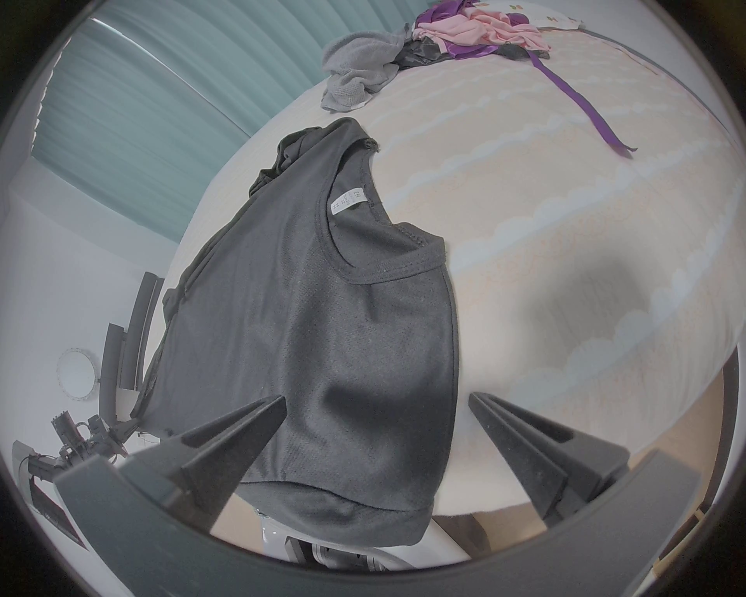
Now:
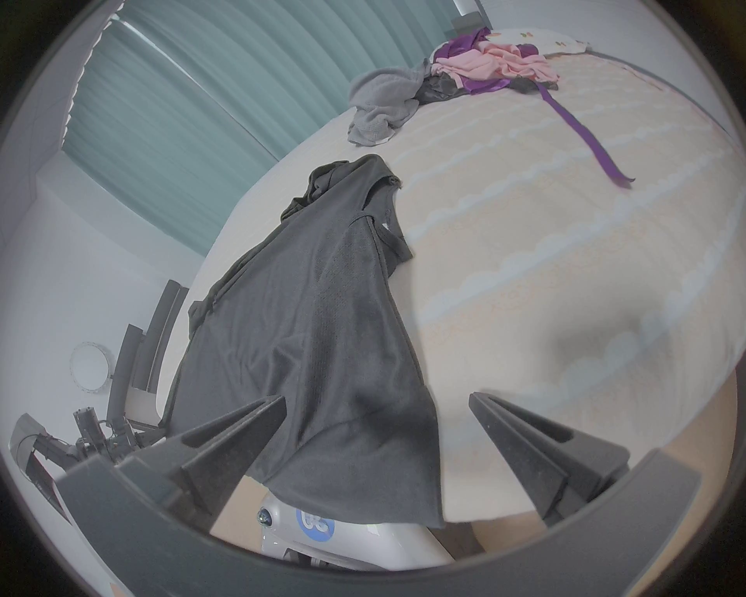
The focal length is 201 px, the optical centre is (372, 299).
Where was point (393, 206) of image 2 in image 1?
[369, 170]
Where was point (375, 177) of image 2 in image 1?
[348, 141]
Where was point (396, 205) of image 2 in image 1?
[373, 169]
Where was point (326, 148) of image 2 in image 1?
[300, 118]
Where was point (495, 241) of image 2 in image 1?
[487, 205]
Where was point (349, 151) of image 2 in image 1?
[323, 118]
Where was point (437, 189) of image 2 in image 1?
[419, 150]
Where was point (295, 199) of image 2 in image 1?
[263, 172]
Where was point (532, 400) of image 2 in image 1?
[536, 386]
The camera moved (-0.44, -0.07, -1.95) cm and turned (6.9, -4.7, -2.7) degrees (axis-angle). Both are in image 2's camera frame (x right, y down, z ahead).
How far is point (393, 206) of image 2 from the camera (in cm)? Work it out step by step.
Same point in image 1: (369, 170)
Lens distortion: too large to triangulate
Depth by eye ≈ 20.5 cm
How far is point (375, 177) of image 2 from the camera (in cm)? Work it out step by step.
Same point in image 1: (348, 141)
Lens distortion: too large to triangulate
Depth by eye ≈ 22.6 cm
